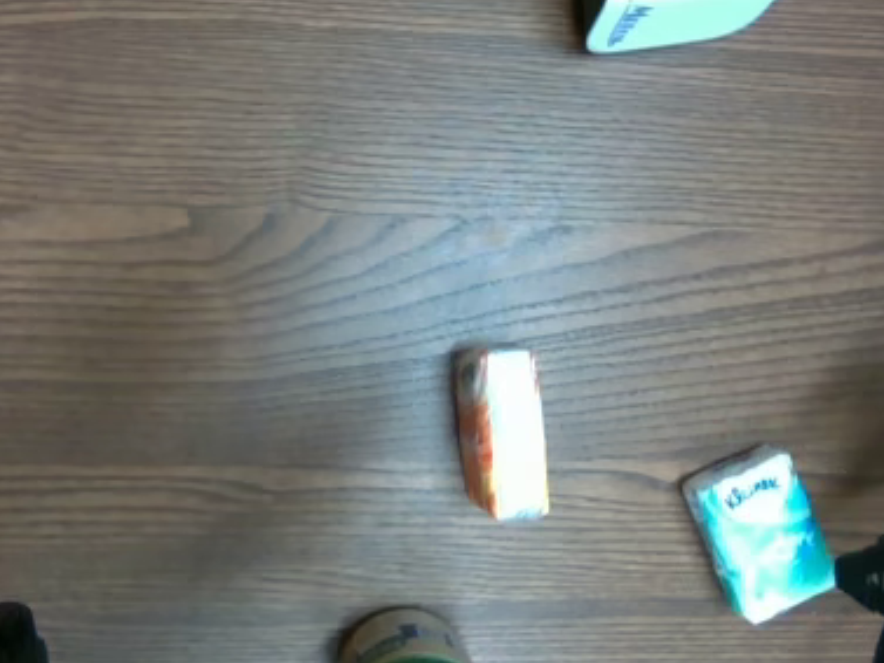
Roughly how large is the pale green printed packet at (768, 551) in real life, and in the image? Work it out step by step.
Real span ≈ 7.8 cm
Opposite edges: (731, 460), (791, 605)
Span in the image = √((791 - 731)² + (605 - 460)²) = 157 px
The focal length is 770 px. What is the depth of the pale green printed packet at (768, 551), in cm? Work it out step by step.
Depth = focal length · real span / span in the image = 770 · 7.8 / 157 = 38.3 cm
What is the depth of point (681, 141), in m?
0.39
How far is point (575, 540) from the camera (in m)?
0.39
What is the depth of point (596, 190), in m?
0.38
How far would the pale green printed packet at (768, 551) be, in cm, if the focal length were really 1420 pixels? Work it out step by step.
Depth = focal length · real span / span in the image = 1420 · 7.8 / 157 = 70.5 cm
